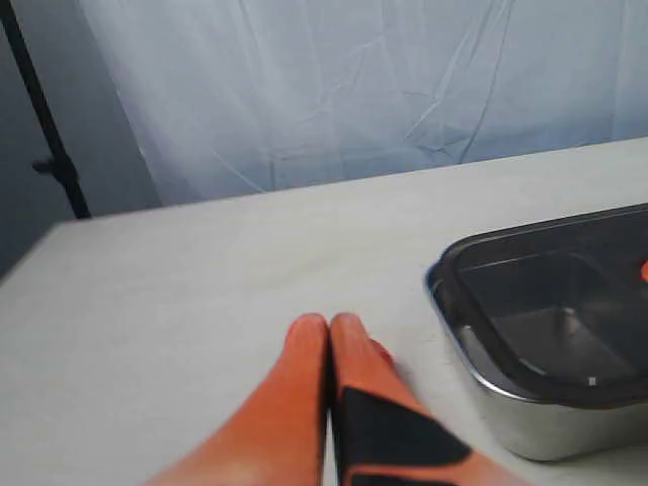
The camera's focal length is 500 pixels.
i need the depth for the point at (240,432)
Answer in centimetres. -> 7.0 cm.
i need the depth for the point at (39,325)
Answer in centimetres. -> 50.3 cm.
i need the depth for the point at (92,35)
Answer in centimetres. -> 69.4 cm.
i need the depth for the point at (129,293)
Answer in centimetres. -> 53.0 cm.
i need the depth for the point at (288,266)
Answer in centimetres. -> 52.3 cm.
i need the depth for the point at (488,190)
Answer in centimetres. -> 60.4 cm.
